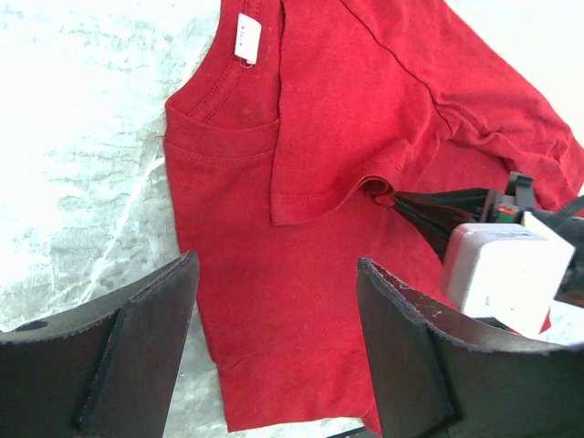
1. how far between the label at (248,27) and the red cloth at (370,98)
Answer in millimetres. Leave out the unit.
119
2. Give an estimate of the overall length of the label at (248,27). Answer in millimetres. Leave out the unit.
27
